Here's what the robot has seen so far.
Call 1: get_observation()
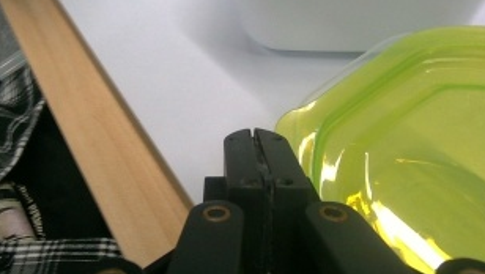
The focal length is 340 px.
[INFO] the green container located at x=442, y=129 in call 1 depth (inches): 6
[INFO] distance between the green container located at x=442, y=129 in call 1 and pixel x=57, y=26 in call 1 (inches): 11
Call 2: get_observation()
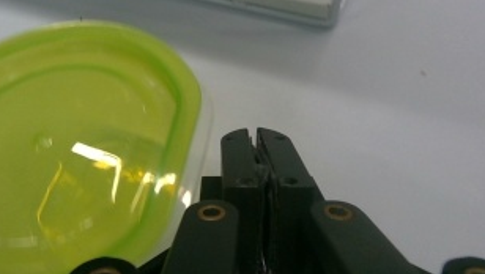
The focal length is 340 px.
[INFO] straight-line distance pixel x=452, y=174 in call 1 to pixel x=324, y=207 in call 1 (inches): 4
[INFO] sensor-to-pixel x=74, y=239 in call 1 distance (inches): 8
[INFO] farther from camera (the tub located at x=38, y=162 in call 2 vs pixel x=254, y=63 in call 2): pixel x=254, y=63 in call 2
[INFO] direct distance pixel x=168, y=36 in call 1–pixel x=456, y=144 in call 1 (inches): 7
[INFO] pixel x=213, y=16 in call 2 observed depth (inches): 9
